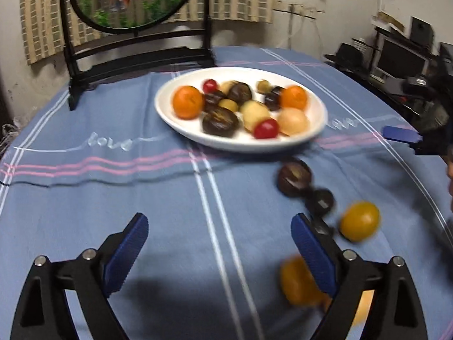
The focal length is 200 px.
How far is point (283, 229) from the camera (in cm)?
16.1
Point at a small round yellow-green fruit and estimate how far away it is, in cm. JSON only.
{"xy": [361, 220], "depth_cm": 13.0}
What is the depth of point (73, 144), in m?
0.232
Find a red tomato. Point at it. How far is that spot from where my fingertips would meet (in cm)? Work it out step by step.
Where the fingertips would meet: pixel (218, 211), depth ~ 13.1 cm
Red tomato: pixel (267, 128), depth ~ 20.5 cm
Forward = object depth - fingertip depth = 20.5 - 13.1 = 7.4 cm
Right of the fingertips ~ 5.3 cm
Down from the fingertips ~ -6.9 cm
Straight-line distance = sqrt(forward**2 + right**2 + down**2) = sqrt(7.4**2 + 5.3**2 + (-6.9)**2) = 11.4 cm
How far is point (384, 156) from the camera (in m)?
0.223
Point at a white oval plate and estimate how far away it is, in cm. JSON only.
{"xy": [242, 141], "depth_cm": 18.8}
